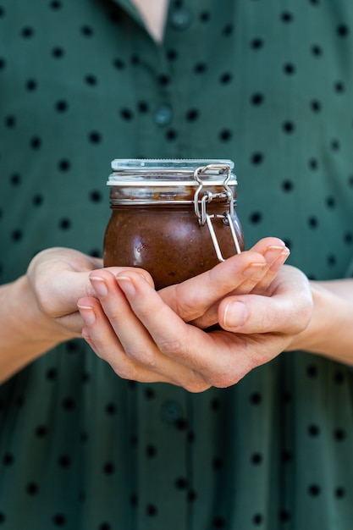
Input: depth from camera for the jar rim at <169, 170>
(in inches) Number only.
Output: 23.9
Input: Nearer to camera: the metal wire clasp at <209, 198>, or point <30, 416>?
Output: metal wire clasp at <209, 198>
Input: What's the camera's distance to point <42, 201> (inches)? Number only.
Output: 29.6
